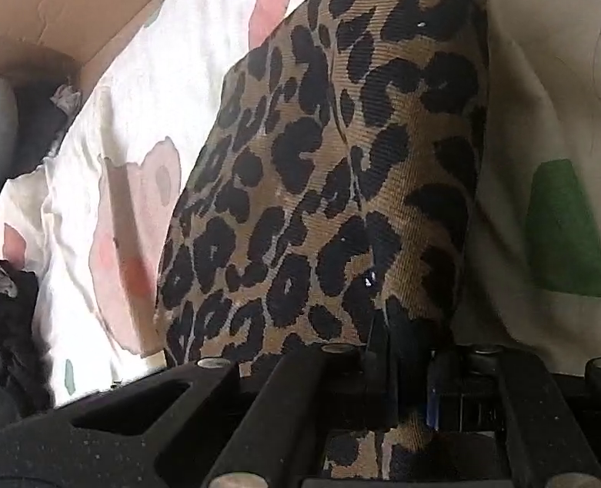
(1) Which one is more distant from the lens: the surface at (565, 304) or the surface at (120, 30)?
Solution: surface at (120, 30)
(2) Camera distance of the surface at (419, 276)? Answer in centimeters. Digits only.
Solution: 10.9
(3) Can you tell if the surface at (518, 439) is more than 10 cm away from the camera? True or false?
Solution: false
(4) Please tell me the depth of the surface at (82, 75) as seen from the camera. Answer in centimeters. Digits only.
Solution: 79.2
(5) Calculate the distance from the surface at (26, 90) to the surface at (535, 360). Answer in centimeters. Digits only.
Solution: 87.9
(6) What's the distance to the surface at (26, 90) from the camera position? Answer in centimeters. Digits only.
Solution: 79.3
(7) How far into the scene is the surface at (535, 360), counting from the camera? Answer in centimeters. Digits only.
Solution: 9.0
